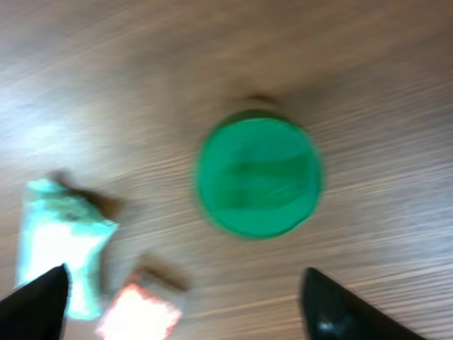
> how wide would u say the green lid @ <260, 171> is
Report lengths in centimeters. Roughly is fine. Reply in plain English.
The green lid @ <260, 171> measures 6 cm across.
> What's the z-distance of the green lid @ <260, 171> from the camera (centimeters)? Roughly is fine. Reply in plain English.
The range from the camera to the green lid @ <260, 171> is 15 cm.
